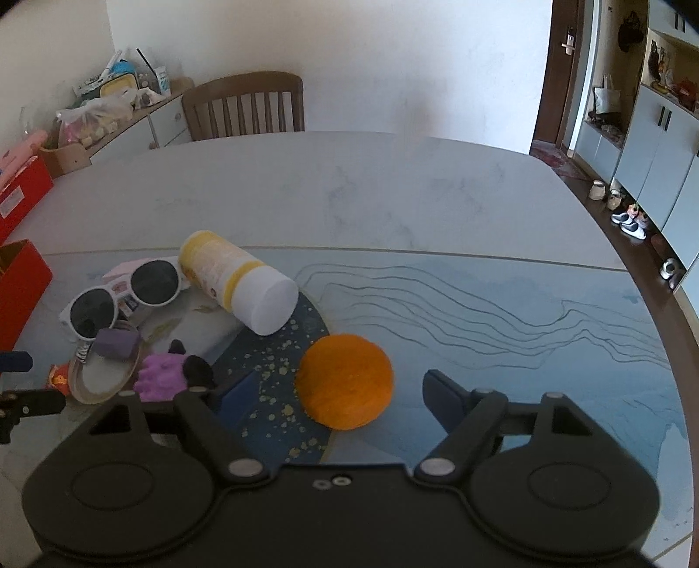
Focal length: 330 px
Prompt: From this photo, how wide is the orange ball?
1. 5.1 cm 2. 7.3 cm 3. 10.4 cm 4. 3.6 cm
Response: 1. 5.1 cm

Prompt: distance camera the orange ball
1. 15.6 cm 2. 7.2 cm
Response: 1. 15.6 cm

